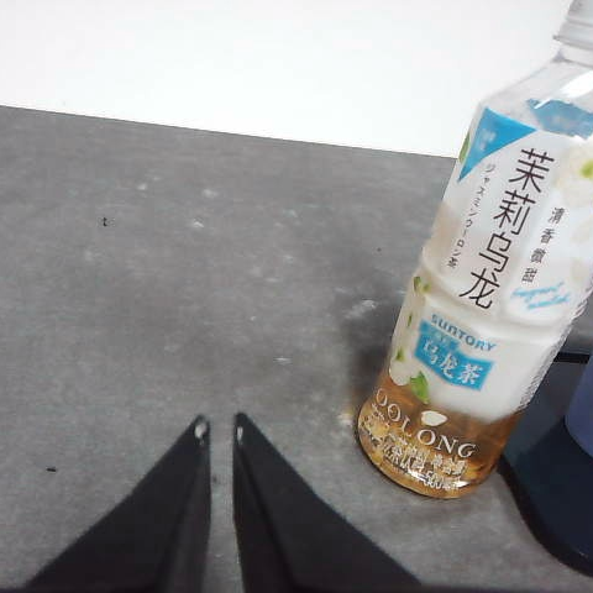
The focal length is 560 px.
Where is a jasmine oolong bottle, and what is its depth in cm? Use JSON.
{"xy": [492, 284], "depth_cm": 19.6}
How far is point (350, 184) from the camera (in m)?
0.613
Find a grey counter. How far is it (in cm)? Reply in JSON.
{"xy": [67, 310], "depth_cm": 34.7}
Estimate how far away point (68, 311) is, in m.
0.347
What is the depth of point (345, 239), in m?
0.494
